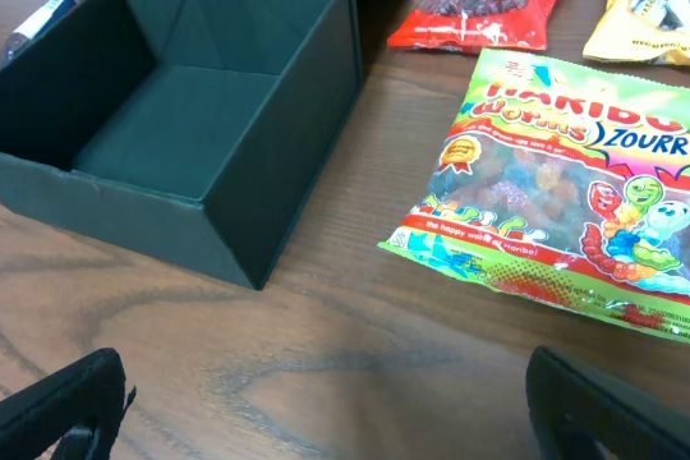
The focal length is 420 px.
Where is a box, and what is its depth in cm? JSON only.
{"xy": [146, 136], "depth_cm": 32.2}
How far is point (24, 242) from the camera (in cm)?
28.2
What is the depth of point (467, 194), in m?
0.22
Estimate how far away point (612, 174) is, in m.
0.22
